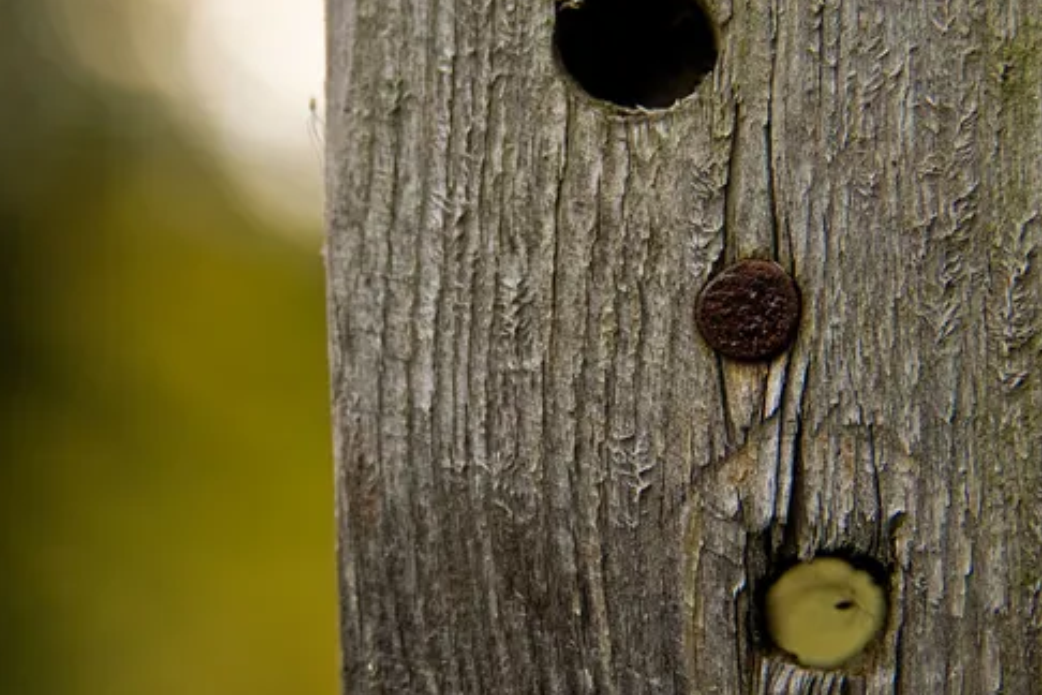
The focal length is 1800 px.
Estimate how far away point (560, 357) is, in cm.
15.9
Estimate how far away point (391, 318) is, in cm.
16.4
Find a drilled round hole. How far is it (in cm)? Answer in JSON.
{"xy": [635, 35], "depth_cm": 17.3}
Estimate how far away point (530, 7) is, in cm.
15.9
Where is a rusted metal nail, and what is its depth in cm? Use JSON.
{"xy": [749, 312], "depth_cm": 15.4}
